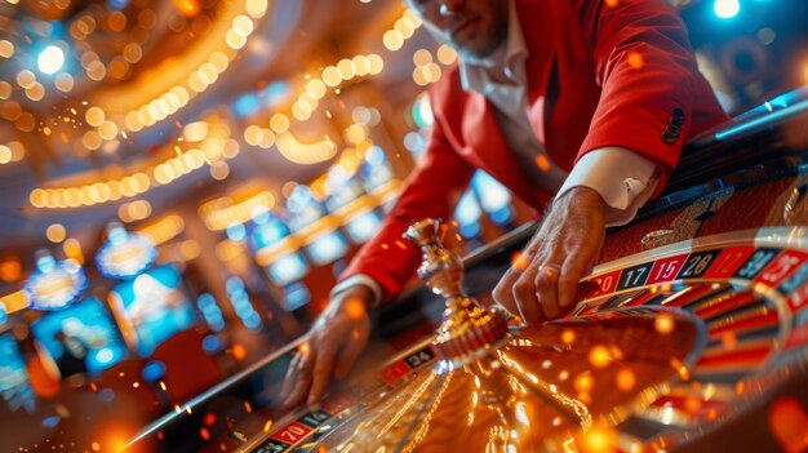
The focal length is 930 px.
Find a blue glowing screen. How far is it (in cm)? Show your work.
Position in the image: (81, 334)
Edge pixels: (35, 322), (125, 349)
Apparent size = sqrt((125 - 35)^2 + (349 - 322)^2) = 94 px
Real size ≈ 50.0 cm
Depth = focal length * real size / apparent size = 930 * 50.0 / 94 = 494.7 cm
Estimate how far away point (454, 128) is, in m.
1.316
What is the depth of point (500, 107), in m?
1.208
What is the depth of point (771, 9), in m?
1.349
